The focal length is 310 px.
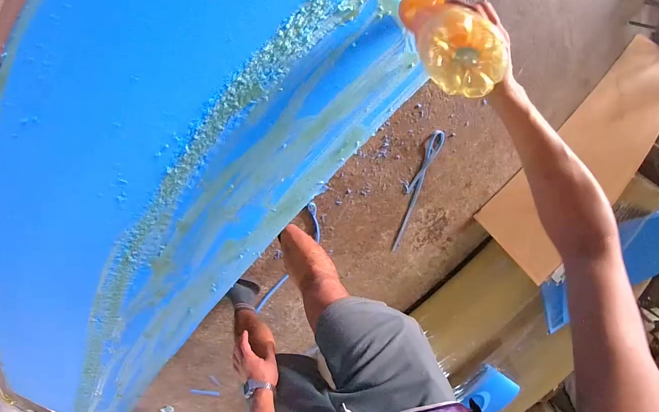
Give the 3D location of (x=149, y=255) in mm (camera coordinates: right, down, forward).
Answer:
(-328, 89, 480)

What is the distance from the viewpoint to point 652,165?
90.7 centimetres

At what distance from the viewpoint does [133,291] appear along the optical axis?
0.51m

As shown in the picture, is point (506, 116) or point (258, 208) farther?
point (258, 208)

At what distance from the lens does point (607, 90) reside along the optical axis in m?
1.01

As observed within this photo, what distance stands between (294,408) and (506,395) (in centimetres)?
155.9

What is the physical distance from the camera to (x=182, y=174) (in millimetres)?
430

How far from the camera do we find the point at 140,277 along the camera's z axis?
497 millimetres

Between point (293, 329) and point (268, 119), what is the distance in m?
1.11

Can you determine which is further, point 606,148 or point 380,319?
point 606,148

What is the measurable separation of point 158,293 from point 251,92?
43.0 cm

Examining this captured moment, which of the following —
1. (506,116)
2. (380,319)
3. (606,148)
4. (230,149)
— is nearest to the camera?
(506,116)

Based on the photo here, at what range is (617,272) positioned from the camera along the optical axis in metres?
0.18

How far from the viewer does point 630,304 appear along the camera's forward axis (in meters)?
0.16

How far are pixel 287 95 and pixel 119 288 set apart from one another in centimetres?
48.8

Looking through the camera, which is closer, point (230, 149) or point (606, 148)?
point (230, 149)

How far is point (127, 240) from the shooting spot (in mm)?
444

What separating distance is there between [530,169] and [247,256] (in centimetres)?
48.7

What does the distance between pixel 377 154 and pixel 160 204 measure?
0.71 metres

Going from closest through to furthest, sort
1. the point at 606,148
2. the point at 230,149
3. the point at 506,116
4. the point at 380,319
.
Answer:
the point at 506,116 < the point at 230,149 < the point at 380,319 < the point at 606,148

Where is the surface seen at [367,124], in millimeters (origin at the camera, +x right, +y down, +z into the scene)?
(61, -135, 492)

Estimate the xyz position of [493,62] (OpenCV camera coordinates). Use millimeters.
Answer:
(127, -115, 198)

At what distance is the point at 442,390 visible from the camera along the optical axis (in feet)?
1.34
